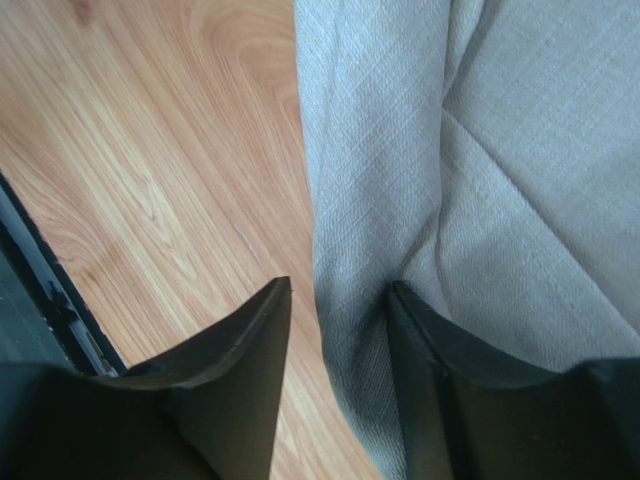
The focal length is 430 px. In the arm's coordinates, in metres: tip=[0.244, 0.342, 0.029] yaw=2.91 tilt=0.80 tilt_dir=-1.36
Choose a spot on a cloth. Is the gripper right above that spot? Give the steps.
Cloth: pixel (538, 132)
Spot straight below the gripper: (340, 287)
Gap right in the picture ≈ 0.060 m
Gap up in the picture ≈ 0.052 m
Picture right, in the arm's axes = (cos(yaw), sin(yaw)) = (cos(2.91), sin(2.91)) = (-0.973, 0.230)
Picture up, in the arm's axes = (-sin(yaw), cos(yaw)) = (-0.230, -0.973)
Move = gap right × picture right + gap up × picture up = 0.060 × (-0.973, 0.230) + 0.052 × (-0.230, -0.973) = (-0.070, -0.037) m
Target = tip + move = (0.244, 0.342) + (-0.070, -0.037) = (0.174, 0.305) m
Distance to move = √((-0.070)² + (-0.037)²) = 0.079 m
Lined up (within 0.02 m)? 0.079 ≥ 0.02, so no
